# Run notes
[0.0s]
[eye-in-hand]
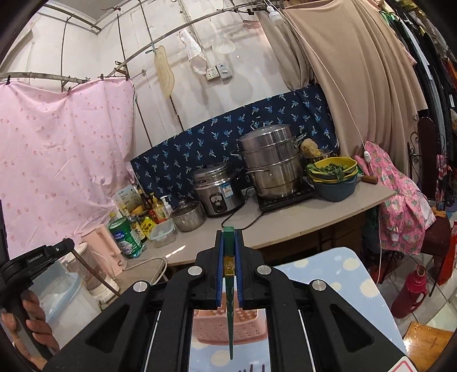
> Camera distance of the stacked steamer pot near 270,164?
29.6 inches.
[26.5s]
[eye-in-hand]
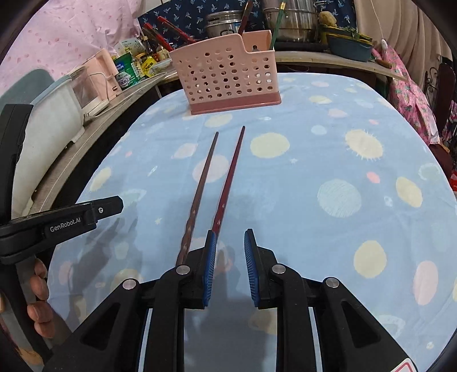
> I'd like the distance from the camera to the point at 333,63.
That's 17.1 inches.
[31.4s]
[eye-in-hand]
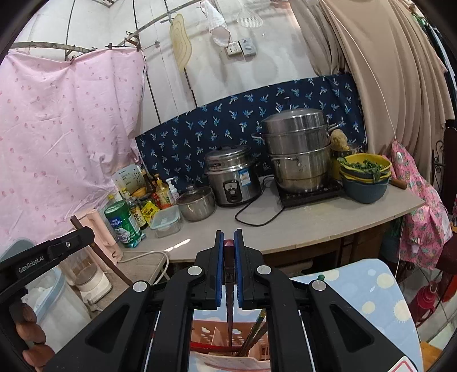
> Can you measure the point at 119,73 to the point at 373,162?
roughly 56.0 inches
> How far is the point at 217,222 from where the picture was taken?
Somewhere near 30.3 inches.
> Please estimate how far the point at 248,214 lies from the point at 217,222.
Looks like 5.4 inches.
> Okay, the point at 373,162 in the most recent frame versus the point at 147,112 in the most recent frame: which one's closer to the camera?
The point at 373,162 in the most recent frame is closer to the camera.
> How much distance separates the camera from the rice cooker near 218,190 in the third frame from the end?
The depth is 35.9 inches.
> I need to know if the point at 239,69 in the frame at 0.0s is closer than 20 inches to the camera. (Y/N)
N
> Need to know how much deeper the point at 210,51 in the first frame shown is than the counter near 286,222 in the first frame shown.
11.4 inches behind.
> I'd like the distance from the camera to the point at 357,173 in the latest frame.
Approximately 20.3 inches.
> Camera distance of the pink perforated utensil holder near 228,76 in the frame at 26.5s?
It's 10.4 inches away.
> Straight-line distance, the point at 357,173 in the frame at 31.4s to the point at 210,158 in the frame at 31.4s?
Just about 24.5 inches.
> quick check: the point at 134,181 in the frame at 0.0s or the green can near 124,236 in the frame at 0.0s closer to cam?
The green can near 124,236 in the frame at 0.0s.
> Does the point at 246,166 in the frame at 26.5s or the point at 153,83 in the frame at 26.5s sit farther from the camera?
The point at 153,83 in the frame at 26.5s, it's more distant.
